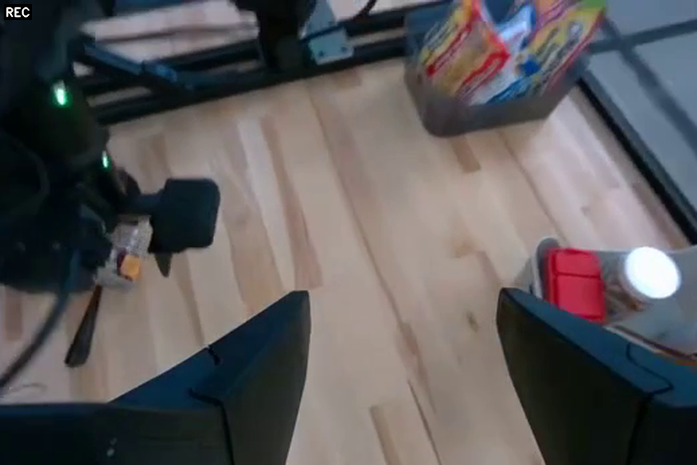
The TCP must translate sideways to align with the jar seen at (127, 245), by 10 inches left.
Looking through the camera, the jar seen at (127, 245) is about 17 inches away.
